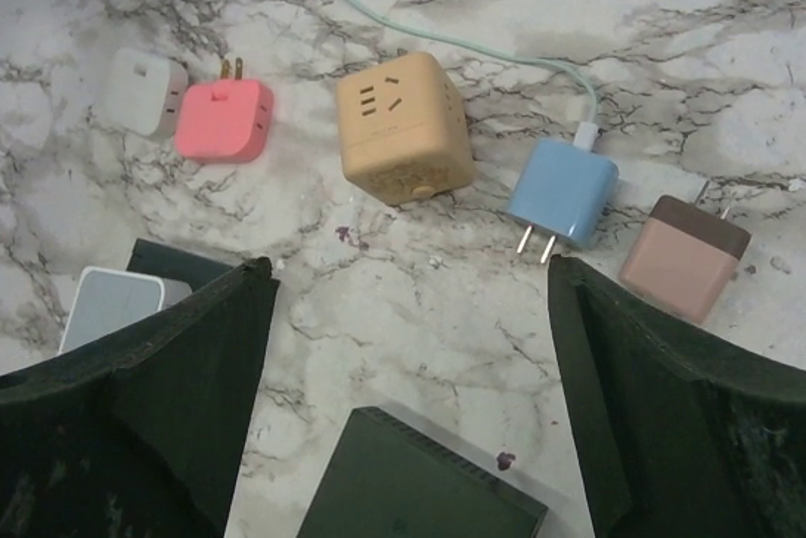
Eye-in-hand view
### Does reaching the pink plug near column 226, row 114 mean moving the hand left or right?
Left!

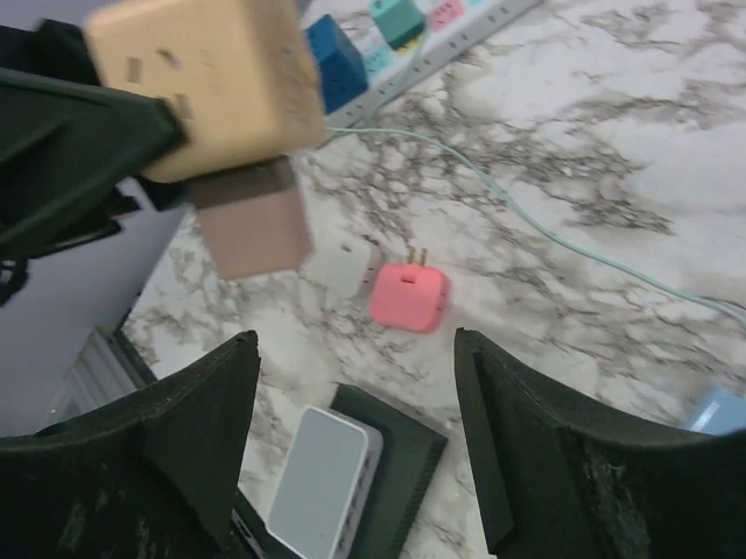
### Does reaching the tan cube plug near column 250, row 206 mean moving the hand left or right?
Left!

